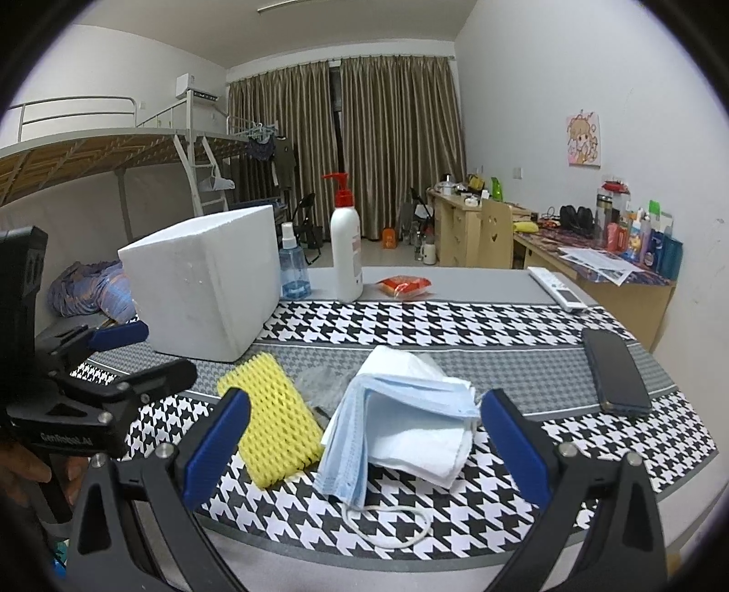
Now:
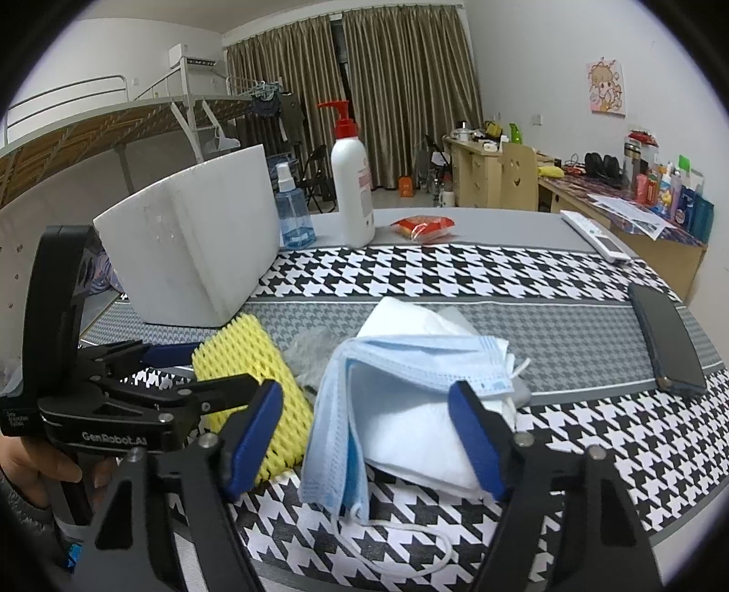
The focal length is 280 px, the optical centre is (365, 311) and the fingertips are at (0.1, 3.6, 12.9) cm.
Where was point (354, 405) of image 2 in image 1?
[366, 421]
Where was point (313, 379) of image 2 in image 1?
[318, 404]
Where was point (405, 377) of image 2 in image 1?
[407, 402]
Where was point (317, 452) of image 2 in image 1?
[336, 455]
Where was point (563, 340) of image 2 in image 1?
[516, 378]
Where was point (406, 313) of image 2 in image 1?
[395, 357]
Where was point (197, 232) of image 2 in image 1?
[221, 280]
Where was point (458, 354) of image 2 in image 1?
[436, 391]
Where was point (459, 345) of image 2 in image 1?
[436, 385]
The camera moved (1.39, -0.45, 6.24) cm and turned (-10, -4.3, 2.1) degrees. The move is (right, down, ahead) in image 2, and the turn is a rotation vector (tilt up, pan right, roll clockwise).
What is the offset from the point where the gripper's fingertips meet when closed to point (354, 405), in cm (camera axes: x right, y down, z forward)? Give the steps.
Same point in image 1: (366, 421)
Lens distortion: too large to triangulate
Estimated depth ≈ 12.2 cm
Right of the camera ≈ -0.5 cm
Down from the camera ≈ 4.3 cm
From the fingertips = (right, down, depth) − fingertips = (-0.5, 4.3, 12.2) − (0.1, 3.6, 12.9) = (-0.6, 0.7, -0.7) cm
Between the fingers? yes
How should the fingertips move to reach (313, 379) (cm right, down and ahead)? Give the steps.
Same point in image 1: (318, 404)
Lens distortion: small
With the camera's turn undone = (318, 404) rotated by (10, 4.3, -2.1) degrees = (343, 353)
Shift in x = 343 − 313 = 30 px
Pixels from centre = 343 − 365 = -22 px
Depth = (focal length × move right − pixels from centre × move ahead) / shift = (280 × 1.39 − (-22) × 6.24) / 30 = (389.2 − (-137.28)) / 30 = 526.48 / 30 = 17.5 cm
Right of the camera ≈ -3.3 cm
Down from the camera ≈ 4.4 cm
From the fingertips = (right, down, depth) − fingertips = (-3.3, 4.4, 17.5) − (0.1, 3.6, 12.9) = (-3.4, 0.8, 4.6) cm
Between the fingers? no
